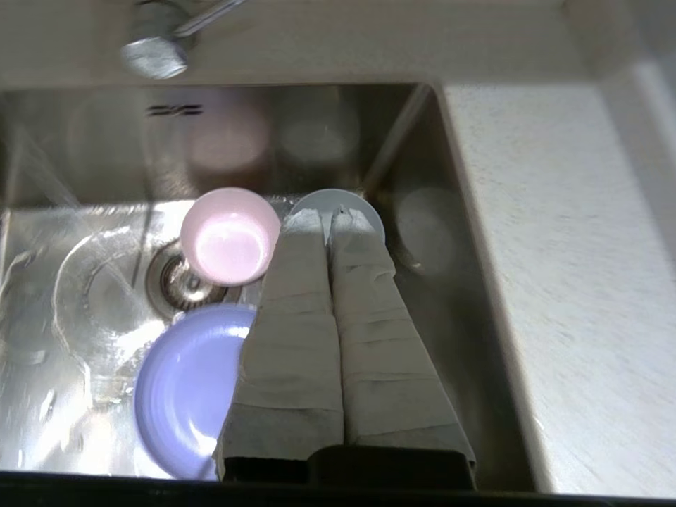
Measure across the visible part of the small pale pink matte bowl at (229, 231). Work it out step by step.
Physical size ≈ 12.3 cm
Opposite edges: (213, 282), (243, 189)
Apparent size = sqrt((243 - 213)^2 + (282 - 189)^2) = 98 px
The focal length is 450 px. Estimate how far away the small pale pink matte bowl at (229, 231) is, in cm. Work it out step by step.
Distance = focal length * physical size / apparent size = 450 * 12.3 / 98 = 56.5 cm
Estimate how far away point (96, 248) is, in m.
0.57
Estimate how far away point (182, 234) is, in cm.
56.3
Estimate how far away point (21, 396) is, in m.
0.51
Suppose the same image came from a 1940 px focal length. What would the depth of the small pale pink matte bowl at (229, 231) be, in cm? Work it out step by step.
Distance = focal length * physical size / apparent size = 1940 * 12.3 / 98 = 243.5 cm
